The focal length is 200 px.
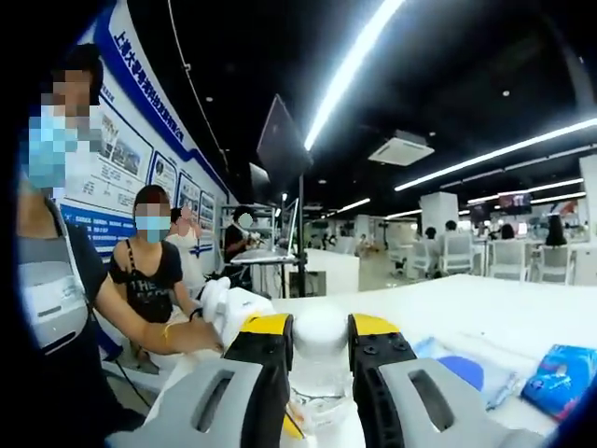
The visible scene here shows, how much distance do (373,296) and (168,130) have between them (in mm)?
2707

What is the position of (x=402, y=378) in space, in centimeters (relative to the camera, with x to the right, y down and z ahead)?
(2.9, 5.1, 4.8)

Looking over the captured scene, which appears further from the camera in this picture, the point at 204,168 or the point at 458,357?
the point at 204,168

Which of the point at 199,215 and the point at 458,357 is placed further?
the point at 199,215

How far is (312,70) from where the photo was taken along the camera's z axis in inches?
66.34

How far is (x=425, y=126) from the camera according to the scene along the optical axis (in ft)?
8.359

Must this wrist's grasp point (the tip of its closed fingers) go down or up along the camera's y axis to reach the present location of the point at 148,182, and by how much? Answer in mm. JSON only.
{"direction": "up", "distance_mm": 520}

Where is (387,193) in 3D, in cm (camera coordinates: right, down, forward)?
(187.9, -87.5, 493.8)

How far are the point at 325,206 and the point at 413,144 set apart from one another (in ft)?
9.119

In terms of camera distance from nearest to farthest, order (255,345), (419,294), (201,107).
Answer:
(255,345), (419,294), (201,107)

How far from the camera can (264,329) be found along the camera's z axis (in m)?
0.086

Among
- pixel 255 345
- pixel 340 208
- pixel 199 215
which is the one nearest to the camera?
pixel 255 345

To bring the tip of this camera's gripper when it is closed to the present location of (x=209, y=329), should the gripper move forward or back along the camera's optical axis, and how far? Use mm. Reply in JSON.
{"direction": "forward", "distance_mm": 94}

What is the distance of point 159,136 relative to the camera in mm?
1558

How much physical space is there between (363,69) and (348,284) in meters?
2.457

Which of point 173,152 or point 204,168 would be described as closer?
point 173,152

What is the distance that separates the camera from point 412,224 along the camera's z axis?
4.831 m

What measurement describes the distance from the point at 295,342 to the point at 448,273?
307.3cm

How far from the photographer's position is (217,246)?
4.151 metres

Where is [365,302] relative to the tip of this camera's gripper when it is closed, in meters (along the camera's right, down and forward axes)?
(0.160, 0.209, 0.515)

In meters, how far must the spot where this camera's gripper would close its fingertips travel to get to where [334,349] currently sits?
0.035

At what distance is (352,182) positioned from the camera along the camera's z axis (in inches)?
199.99

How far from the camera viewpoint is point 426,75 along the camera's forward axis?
1.529 m

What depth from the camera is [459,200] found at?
4.383 meters

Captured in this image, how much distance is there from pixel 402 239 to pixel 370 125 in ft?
10.250

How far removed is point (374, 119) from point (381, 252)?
3.227 metres

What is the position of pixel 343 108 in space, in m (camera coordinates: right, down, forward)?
(0.395, -1.685, 2.453)
